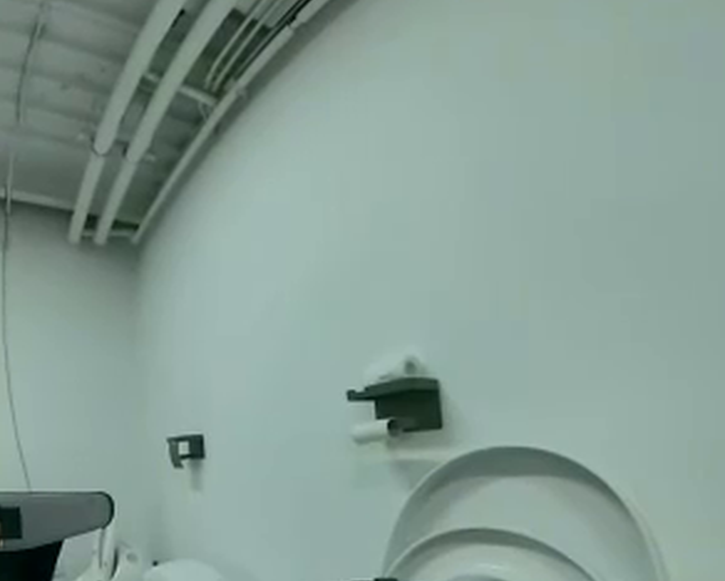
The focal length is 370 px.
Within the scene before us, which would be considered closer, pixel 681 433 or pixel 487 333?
pixel 681 433

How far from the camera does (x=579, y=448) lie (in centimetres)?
48.9

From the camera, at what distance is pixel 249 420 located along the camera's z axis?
114.7 centimetres

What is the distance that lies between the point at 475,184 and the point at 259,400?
86.4 cm

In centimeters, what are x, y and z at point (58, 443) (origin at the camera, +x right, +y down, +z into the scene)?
(-184.4, 79.2, 176.1)

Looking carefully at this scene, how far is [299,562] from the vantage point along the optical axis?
2.789ft

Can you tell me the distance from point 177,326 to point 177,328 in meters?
0.012

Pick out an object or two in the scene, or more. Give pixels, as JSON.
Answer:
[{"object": "raised seat", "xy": [532, 572]}]

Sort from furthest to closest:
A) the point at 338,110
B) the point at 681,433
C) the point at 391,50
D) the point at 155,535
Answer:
the point at 155,535, the point at 338,110, the point at 391,50, the point at 681,433

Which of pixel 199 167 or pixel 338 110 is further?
pixel 199 167

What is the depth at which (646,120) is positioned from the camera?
539 millimetres

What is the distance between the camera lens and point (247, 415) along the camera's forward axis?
115.8cm

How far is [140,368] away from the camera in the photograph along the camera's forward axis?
2150mm

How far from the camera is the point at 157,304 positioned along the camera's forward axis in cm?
205.8

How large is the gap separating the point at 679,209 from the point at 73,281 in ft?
9.736

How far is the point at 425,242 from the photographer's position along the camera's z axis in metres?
0.802

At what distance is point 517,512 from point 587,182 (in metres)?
0.535

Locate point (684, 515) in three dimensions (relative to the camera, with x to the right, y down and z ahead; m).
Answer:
(0.453, 0.278, 0.356)
